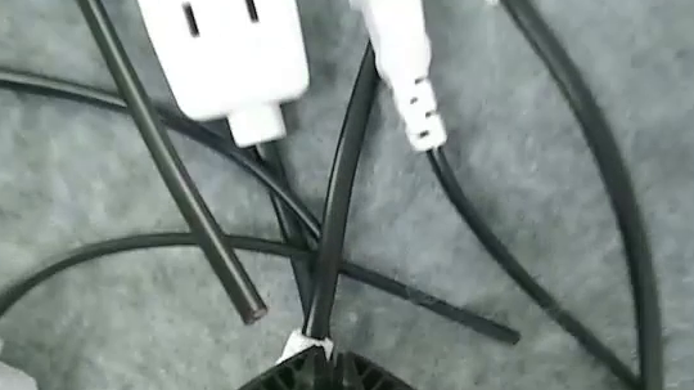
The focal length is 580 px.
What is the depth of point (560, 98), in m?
0.142
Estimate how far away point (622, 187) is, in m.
0.126
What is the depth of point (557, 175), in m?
0.143
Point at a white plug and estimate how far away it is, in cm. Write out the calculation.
Pixel: (222, 23)
Opposite edges: (160, 62), (301, 30)
Size in the image = sqrt((301 - 160)**2 + (62 - 30)**2) = 145 px
Real size ~ 2.9 cm
Depth = focal length * real size / size in the image = 580 * 2.9 / 145 = 11.6 cm
